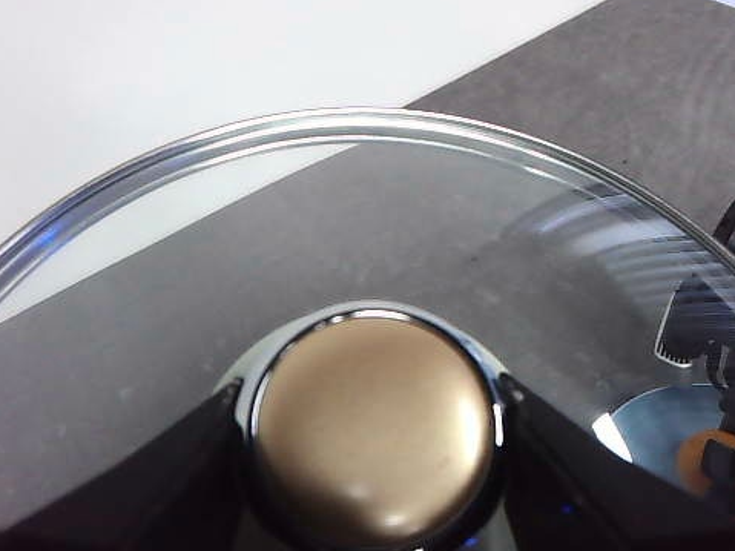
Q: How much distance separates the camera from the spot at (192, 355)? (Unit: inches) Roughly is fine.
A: 23 in, roughly.
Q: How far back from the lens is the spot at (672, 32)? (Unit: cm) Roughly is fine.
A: The spot at (672, 32) sits about 100 cm away.
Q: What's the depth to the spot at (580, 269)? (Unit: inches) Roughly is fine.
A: It's about 9 in away.
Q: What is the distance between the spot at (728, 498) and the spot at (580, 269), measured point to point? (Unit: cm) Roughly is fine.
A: They're about 8 cm apart.
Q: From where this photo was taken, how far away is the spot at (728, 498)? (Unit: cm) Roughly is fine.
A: I'd estimate 21 cm.
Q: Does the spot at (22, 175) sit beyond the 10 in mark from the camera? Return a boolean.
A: true
